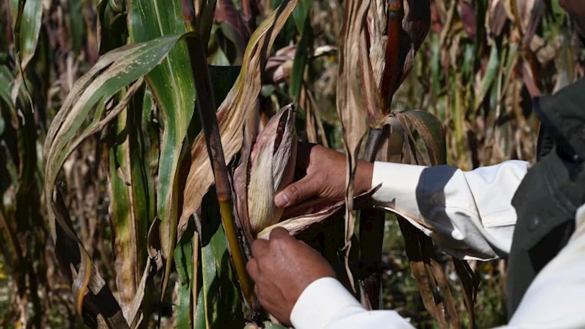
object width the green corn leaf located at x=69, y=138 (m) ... 0.08
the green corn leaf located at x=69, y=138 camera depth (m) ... 1.84
